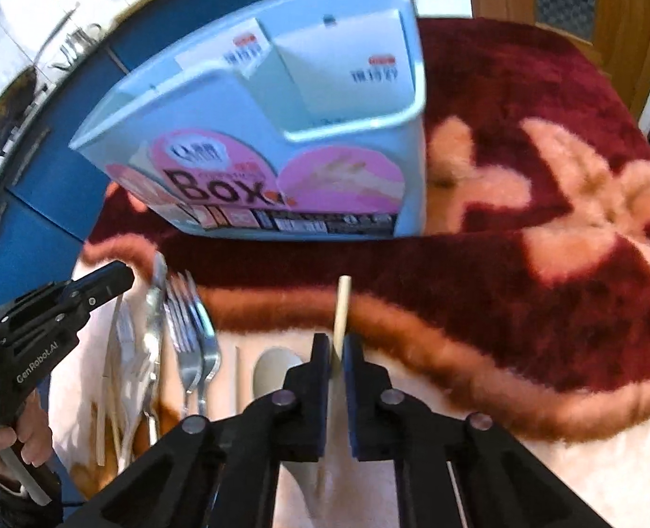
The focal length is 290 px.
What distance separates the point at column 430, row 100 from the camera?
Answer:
17.8cm
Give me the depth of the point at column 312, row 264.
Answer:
15.2cm
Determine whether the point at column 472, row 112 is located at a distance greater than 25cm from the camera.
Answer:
no
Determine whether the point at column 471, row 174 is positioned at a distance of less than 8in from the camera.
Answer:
yes
